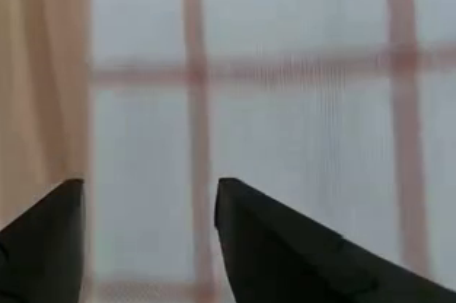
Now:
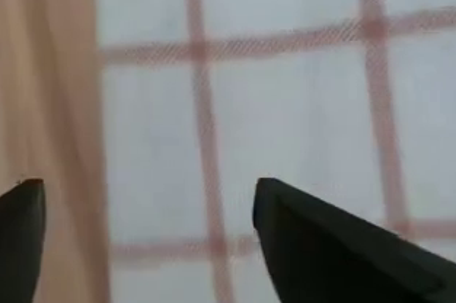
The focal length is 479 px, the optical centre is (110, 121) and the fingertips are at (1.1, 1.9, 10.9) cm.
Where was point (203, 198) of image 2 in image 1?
[191, 233]
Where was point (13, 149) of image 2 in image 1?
[7, 175]
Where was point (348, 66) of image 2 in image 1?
[371, 93]
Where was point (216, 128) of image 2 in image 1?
[211, 154]
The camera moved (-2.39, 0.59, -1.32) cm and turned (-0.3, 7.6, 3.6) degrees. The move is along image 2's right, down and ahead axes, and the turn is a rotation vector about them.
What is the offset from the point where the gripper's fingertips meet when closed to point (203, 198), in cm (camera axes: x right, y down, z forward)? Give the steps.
In image 1: (191, 233)
Lens distortion: small
Without the rotation = (191, 233) rotated by (0.3, -7.6, -3.6) degrees = (133, 226)
Disparity in x = 133 - 203 = -70 px
Pixels from centre = 133 - 110 = 23 px
Depth = (focal length * move right - pixels from centre * move ahead) / disparity = (479 * (-2.39) - 23 * (-1.32)) / (-70) = (-1144.81 - (-30.36)) / (-70) = -1114.45 / (-70) = 15.9 cm
Right of the camera = (x - centre x) * depth / focal length = (203 - 110) * 15.9 / 479 = 3.1 cm
Down from the camera = (y - centre y) * depth / focal length = (198 - 121) * 15.9 / 479 = 2.6 cm
From the fingertips = (right, down, depth) - fingertips = (3.1, 2.6, 15.9) - (1.1, 1.9, 10.9) = (2.0, 0.7, 5.0) cm
Between the fingers? no
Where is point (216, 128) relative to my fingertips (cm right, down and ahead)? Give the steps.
In image 1: (211, 154)
Lens distortion: small
Without the rotation = (211, 154) rotated by (0.3, -7.6, -3.6) degrees = (148, 147)
Disparity in x = 148 - 216 = -68 px
Pixels from centre = 148 - 110 = 38 px
Depth = (focal length * move right - pixels from centre * move ahead) / disparity = (479 * (-2.39) - 38 * (-1.32)) / (-68) = (-1144.81 - (-50.16)) / (-68) = -1094.65 / (-68) = 16.1 cm
Right of the camera = (x - centre x) * depth / focal length = (216 - 110) * 16.1 / 479 = 3.6 cm
Down from the camera = (y - centre y) * depth / focal length = (128 - 121) * 16.1 / 479 = 0.2 cm
From the fingertips = (right, down, depth) - fingertips = (3.6, 0.2, 16.1) - (1.1, 1.9, 10.9) = (2.5, -1.7, 5.2) cm
Between the fingers? no
